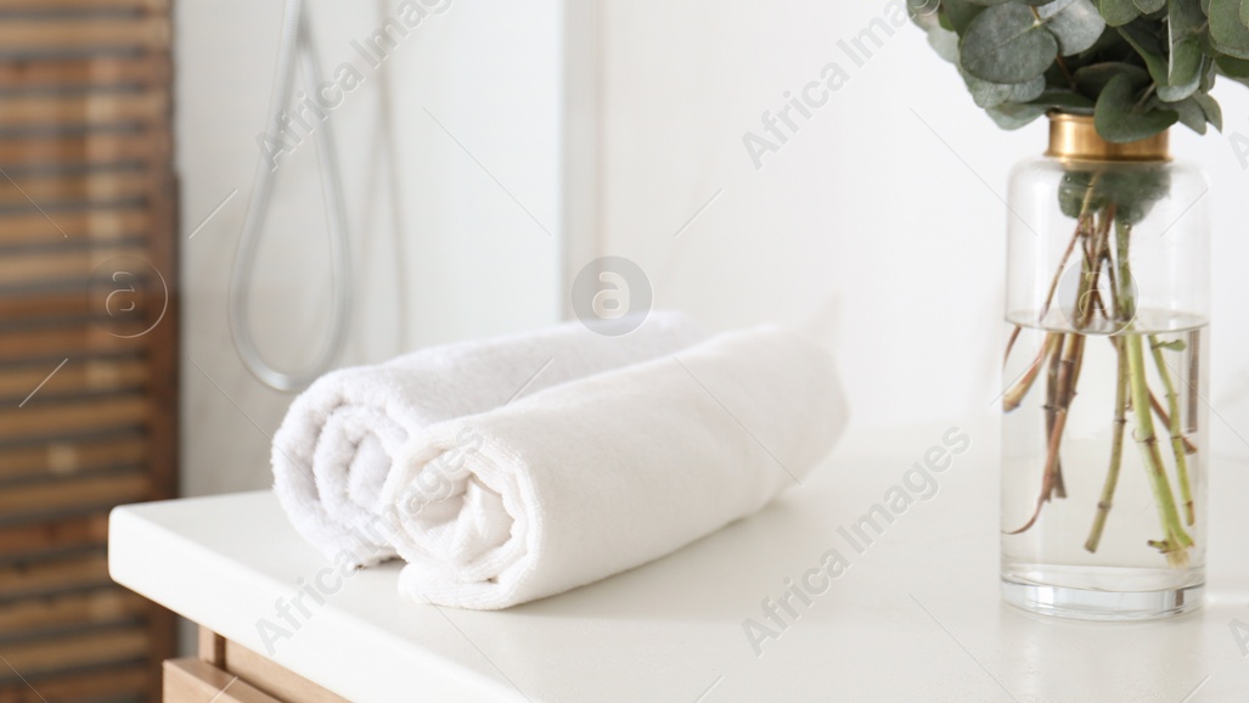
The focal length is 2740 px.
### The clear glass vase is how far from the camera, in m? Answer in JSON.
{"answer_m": 1.23}

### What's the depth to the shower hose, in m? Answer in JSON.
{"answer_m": 2.07}

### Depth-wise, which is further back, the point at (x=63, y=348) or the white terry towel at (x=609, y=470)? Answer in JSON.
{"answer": "point at (x=63, y=348)"}

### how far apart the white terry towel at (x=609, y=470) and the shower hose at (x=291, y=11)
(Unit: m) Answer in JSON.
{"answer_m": 0.91}

